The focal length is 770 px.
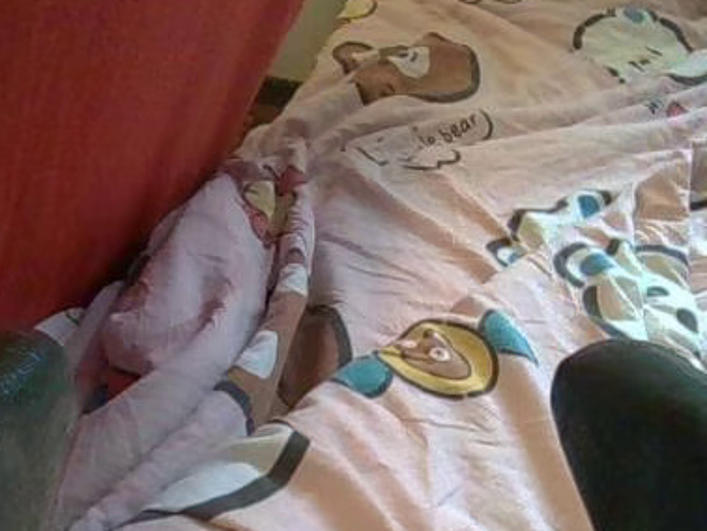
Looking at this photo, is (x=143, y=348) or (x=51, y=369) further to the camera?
(x=143, y=348)

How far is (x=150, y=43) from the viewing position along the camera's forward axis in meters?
0.386

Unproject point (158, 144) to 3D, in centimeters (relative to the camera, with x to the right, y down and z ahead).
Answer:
(-13.1, -8.0, 49.0)

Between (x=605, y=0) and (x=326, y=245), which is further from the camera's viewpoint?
(x=605, y=0)

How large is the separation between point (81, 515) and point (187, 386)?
0.323 feet

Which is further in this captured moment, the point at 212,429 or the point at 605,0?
the point at 605,0

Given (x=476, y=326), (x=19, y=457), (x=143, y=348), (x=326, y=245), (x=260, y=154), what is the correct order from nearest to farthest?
1. (x=19, y=457)
2. (x=143, y=348)
3. (x=476, y=326)
4. (x=326, y=245)
5. (x=260, y=154)

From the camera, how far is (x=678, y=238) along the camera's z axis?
0.651 metres

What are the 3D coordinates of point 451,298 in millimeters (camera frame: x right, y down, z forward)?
(72, 26, 583)

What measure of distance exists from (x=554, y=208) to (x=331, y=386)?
13.46 inches

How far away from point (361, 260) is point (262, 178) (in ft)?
0.452

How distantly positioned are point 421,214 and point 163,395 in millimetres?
334

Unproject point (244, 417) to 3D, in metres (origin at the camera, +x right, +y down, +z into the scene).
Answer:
(-0.061, 0.084, 0.399)

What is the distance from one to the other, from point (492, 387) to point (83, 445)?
0.248 m

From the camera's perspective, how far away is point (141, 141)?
45.4 centimetres

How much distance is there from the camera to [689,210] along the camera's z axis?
71.2 cm

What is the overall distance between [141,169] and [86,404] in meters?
0.163

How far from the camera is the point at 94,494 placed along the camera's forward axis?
0.332m

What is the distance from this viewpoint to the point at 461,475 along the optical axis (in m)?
0.411

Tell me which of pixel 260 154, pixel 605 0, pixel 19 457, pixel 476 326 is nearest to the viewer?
pixel 19 457

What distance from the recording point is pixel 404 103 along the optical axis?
82.9 centimetres

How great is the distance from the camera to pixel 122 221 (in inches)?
19.89

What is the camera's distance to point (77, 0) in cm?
29.5
